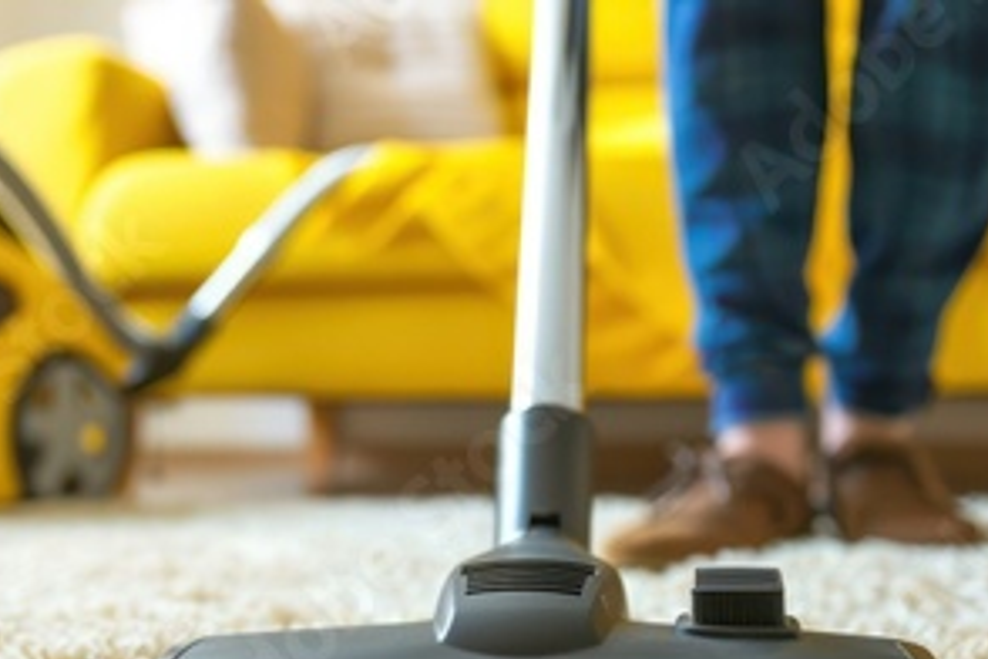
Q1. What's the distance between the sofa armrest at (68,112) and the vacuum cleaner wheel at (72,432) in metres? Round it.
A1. 0.5

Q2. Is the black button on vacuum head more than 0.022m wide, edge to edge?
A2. yes

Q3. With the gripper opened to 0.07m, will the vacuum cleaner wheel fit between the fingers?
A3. no

